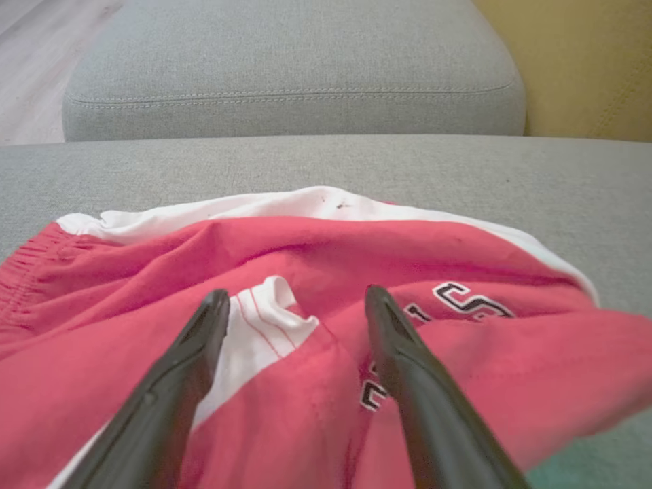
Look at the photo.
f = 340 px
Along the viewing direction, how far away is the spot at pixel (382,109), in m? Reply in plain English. The camera sees the spot at pixel (382,109) at a depth of 0.381 m.
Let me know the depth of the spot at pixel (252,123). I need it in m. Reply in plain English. The spot at pixel (252,123) sits 0.371 m from the camera.
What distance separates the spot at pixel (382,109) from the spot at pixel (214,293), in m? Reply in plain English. From the spot at pixel (382,109) to the spot at pixel (214,293) it is 0.337 m.
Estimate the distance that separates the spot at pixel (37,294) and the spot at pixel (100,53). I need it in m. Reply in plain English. A straight line from the spot at pixel (37,294) to the spot at pixel (100,53) would be 0.410 m long.
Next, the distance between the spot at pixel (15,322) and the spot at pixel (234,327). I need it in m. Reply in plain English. The vector from the spot at pixel (15,322) to the spot at pixel (234,327) has a length of 0.078 m.
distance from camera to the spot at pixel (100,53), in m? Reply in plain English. Seen from the camera, the spot at pixel (100,53) lies at a depth of 0.390 m.
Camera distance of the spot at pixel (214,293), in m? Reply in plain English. Relative to the camera, the spot at pixel (214,293) sits at a depth of 0.100 m.
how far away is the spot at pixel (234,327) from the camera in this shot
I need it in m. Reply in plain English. Seen from the camera, the spot at pixel (234,327) lies at a depth of 0.105 m.
